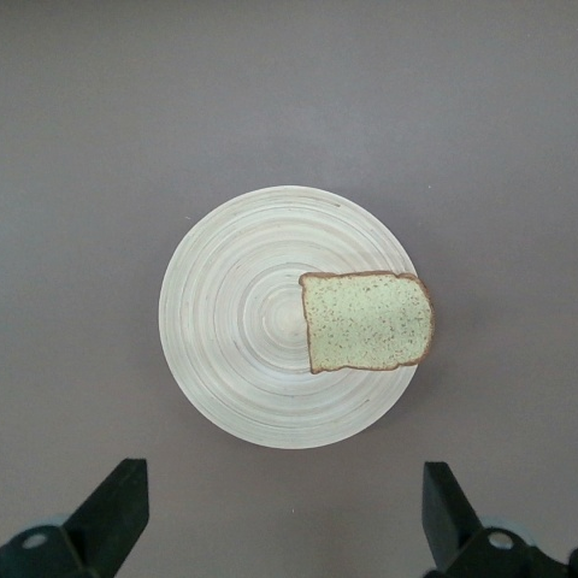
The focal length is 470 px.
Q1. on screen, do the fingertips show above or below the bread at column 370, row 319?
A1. Below.

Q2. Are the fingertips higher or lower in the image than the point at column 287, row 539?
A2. Higher.

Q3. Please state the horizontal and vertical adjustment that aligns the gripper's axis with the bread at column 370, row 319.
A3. 6.8 cm right and 0.5 cm up.

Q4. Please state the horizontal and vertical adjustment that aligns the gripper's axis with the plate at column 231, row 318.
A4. 9.0 cm left and 0.0 cm up.

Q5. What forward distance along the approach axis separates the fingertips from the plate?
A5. Approximately 38.3 cm.

